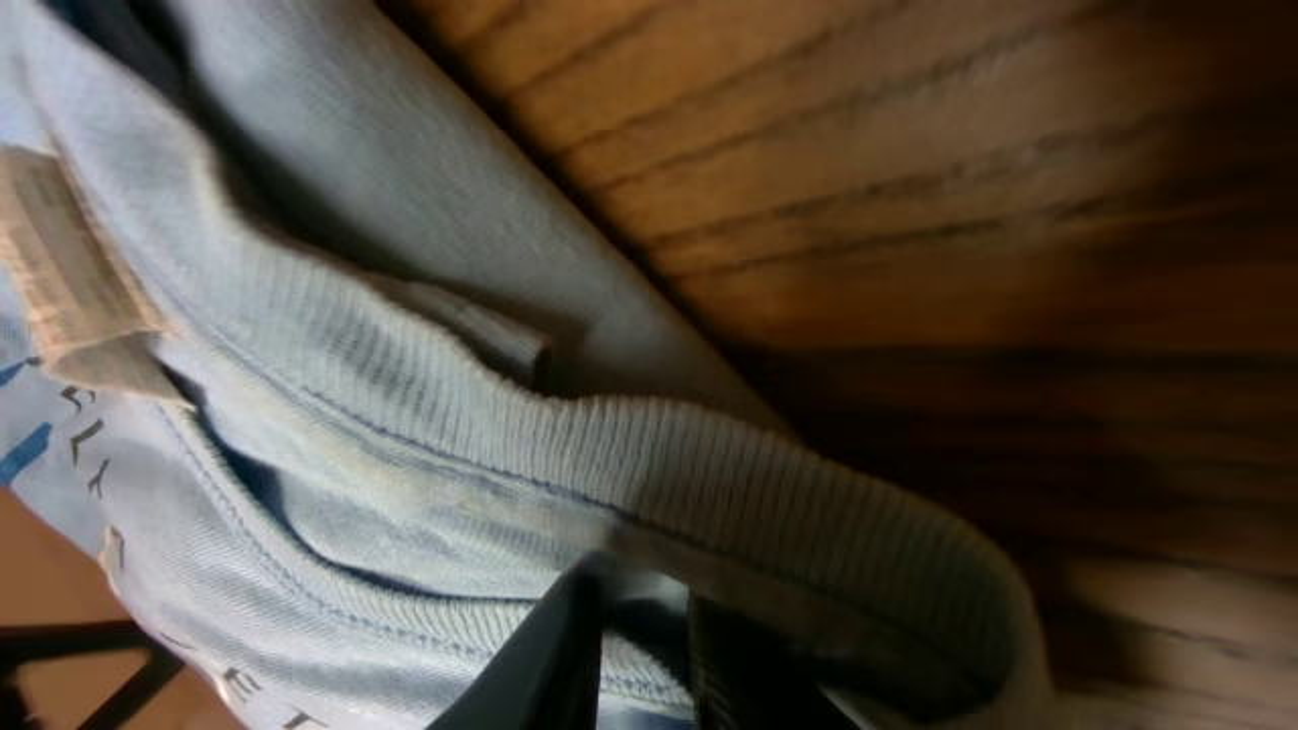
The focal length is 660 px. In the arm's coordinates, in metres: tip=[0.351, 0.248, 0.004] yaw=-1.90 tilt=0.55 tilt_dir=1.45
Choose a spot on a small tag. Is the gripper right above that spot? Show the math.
Small tag: pixel (92, 315)
Spot straight below the gripper: (642, 603)
Gap right in the picture ≈ -0.107 m
Gap up in the picture ≈ 0.025 m
Picture right, in the arm's axes = (cos(yaw), sin(yaw)) = (cos(-1.90), sin(-1.90)) = (-0.323, -0.946)
Picture up, in the arm's axes = (-sin(yaw), cos(yaw)) = (0.946, -0.323)
Move = gap right × picture right + gap up × picture up = -0.107 × (-0.323, -0.946) + 0.025 × (0.946, -0.323) = (0.058, 0.093) m
New position = tip + move = (0.351, 0.248) + (0.058, 0.093) = (0.409, 0.341) m
Distance to move = √(0.058² + 0.093²) = 0.110 m
Lined up (within 0.02 m)? 0.110 ≥ 0.02, so no
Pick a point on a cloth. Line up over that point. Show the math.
Cloth: pixel (349, 514)
Spot straight below the gripper: (642, 603)
Gap right in the picture ≈ -0.053 m
Gap up in the picture ≈ -0.001 m
Picture right, in the arm's axes = (cos(yaw), sin(yaw)) = (cos(-1.90), sin(-1.90)) = (-0.323, -0.946)
Picture up, in the arm's axes = (-sin(yaw), cos(yaw)) = (0.946, -0.323)
Move = gap right × picture right + gap up × picture up = -0.053 × (-0.323, -0.946) + (-0.001) × (0.946, -0.323) = (0.016, 0.050) m
New position = tip + move = (0.351, 0.248) + (0.016, 0.050) = (0.367, 0.298) m
Distance to move = √(0.016² + 0.050²) = 0.052 m
Already lined up (within 0.02 m)? 0.052 ≥ 0.02, so no
